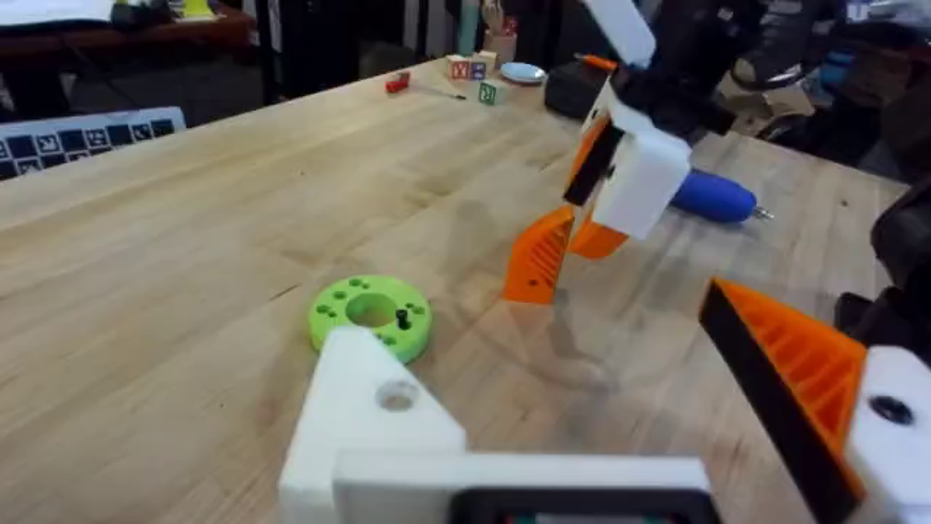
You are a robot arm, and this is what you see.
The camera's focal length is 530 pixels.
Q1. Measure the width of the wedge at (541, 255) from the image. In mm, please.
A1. 42 millimeters

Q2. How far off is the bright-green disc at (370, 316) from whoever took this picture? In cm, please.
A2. 40.4 centimeters

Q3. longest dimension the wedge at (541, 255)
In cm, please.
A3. 8.0 centimeters

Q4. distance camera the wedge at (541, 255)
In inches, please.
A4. 16.5 inches

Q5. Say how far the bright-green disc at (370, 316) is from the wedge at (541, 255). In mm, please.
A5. 142 millimeters

